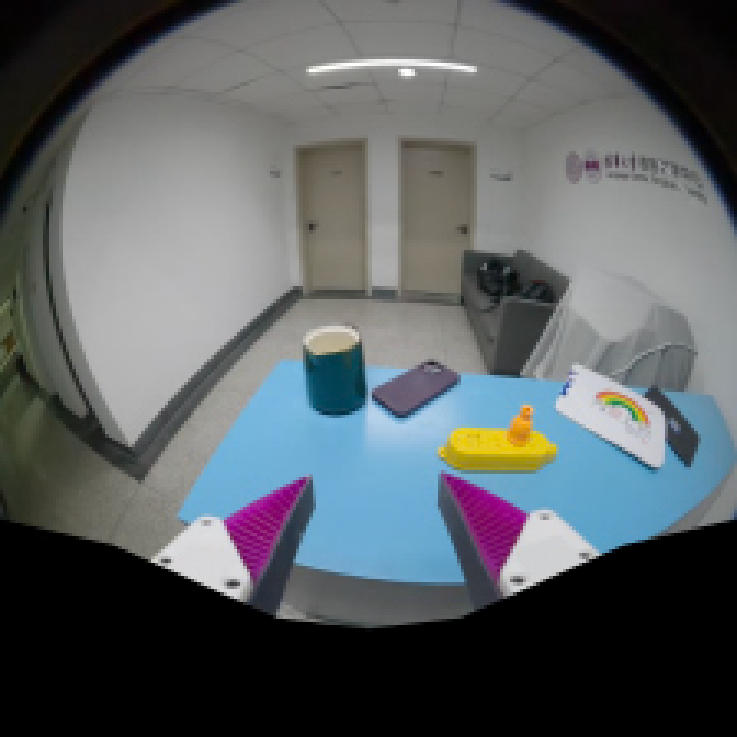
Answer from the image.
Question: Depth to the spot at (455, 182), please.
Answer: Approximately 2.86 m.

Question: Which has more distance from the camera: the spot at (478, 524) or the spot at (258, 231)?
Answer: The spot at (258, 231).

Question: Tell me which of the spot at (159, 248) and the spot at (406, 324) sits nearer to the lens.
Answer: The spot at (159, 248).

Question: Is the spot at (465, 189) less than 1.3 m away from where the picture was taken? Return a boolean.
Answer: False

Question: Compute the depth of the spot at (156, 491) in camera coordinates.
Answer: Approximately 1.16 m.

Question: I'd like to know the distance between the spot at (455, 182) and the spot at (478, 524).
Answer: Approximately 3.75 m.

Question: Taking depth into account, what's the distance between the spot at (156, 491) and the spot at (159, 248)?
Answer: Approximately 1.52 m.

